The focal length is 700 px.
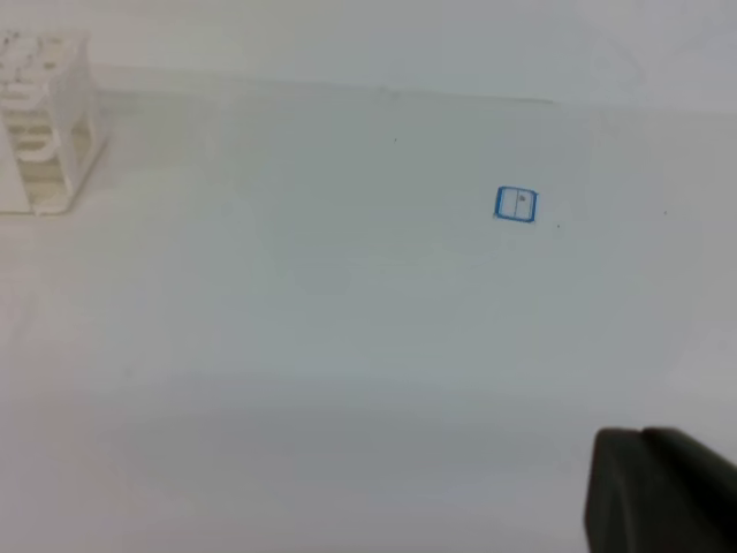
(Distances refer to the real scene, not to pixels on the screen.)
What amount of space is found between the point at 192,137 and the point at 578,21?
0.28 metres

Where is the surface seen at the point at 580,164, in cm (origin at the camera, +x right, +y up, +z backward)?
(14.9, 8.8, -46.7)

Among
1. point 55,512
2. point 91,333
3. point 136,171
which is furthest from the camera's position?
point 136,171

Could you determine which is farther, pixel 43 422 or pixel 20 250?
pixel 20 250

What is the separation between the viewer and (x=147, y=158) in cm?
44.4

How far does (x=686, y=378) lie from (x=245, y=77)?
36.8 centimetres

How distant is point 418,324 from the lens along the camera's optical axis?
0.35 metres

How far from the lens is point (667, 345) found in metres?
0.35

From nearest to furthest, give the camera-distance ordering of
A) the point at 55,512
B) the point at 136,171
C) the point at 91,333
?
the point at 55,512 → the point at 91,333 → the point at 136,171

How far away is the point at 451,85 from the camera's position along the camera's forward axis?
0.52 metres

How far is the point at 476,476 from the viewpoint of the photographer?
287 millimetres

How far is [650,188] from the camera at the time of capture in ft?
1.48

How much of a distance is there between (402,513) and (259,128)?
296mm

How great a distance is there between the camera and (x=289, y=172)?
44.1cm

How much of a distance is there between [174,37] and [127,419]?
331 millimetres

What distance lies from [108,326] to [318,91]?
263 mm

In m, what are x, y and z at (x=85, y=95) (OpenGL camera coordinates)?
(-0.164, 0.122, -0.428)

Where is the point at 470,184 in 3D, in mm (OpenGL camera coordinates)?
(72, 71, -442)

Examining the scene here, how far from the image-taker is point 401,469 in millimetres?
287

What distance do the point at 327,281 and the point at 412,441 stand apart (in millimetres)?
107

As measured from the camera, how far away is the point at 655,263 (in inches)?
15.53

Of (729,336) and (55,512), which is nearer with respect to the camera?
(55,512)
